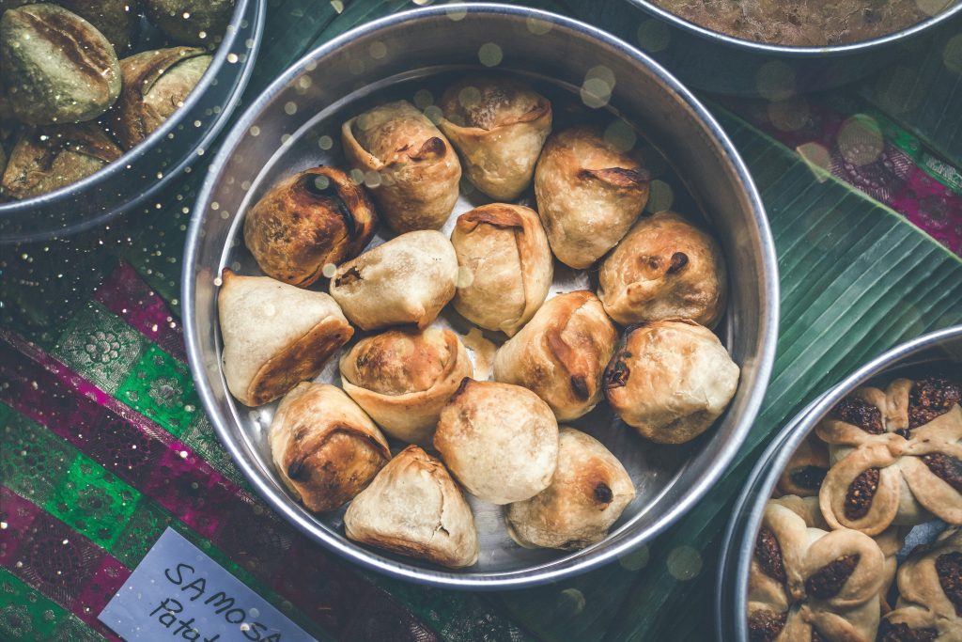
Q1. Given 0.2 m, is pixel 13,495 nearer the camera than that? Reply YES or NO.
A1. NO.

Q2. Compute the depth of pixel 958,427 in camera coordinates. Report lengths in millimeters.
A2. About 470 mm from the camera.

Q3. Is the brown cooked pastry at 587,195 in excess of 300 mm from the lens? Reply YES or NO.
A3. YES.

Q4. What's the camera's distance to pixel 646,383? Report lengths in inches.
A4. Approximately 17.0 in.

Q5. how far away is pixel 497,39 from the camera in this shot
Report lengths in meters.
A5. Approximately 0.461 m.

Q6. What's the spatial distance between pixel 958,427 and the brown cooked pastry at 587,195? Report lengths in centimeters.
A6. 22.8 cm

